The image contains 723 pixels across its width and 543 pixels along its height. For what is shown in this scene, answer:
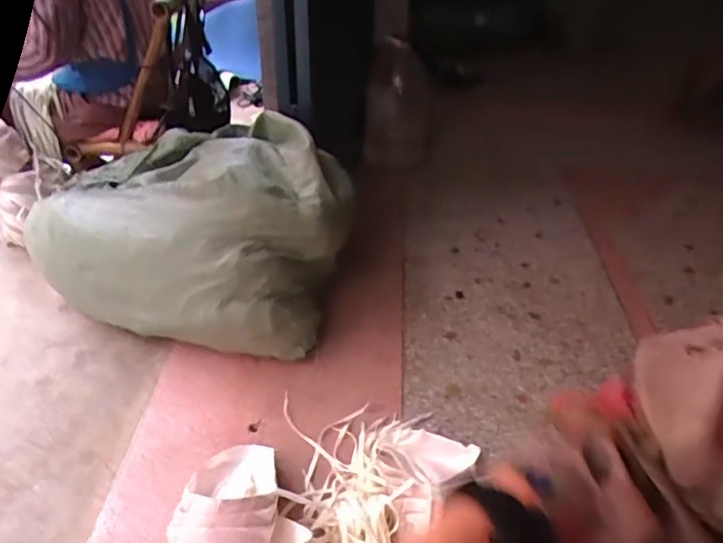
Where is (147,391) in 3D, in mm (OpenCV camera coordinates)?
(-446, 251, 1192)

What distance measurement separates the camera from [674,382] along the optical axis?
0.975 feet

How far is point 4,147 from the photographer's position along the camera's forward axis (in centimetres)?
141.4

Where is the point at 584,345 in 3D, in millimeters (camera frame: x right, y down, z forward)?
(519, 172, 1328)

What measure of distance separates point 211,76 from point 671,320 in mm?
1303

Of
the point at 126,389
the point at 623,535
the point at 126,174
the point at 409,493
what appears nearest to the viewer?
the point at 623,535

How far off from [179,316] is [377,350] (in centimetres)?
42.4

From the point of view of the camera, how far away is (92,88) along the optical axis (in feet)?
4.816

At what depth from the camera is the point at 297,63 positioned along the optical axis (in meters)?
1.197

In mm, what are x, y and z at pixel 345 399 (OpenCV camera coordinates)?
(-34, 266, 1188)

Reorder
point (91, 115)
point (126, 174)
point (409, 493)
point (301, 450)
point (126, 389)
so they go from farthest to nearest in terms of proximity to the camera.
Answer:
point (91, 115), point (126, 174), point (126, 389), point (301, 450), point (409, 493)

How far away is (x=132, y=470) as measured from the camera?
1.032 m

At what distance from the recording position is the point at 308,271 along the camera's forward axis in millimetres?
1246

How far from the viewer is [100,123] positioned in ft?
4.918

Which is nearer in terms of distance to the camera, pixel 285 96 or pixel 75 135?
pixel 285 96

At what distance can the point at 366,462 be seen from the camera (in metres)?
1.017

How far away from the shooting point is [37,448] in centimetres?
109.0

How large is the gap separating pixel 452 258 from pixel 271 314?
0.646 m

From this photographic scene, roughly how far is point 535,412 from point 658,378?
91.8cm

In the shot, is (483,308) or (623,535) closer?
(623,535)

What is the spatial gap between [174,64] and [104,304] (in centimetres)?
63.5

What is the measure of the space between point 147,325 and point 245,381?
0.237 m
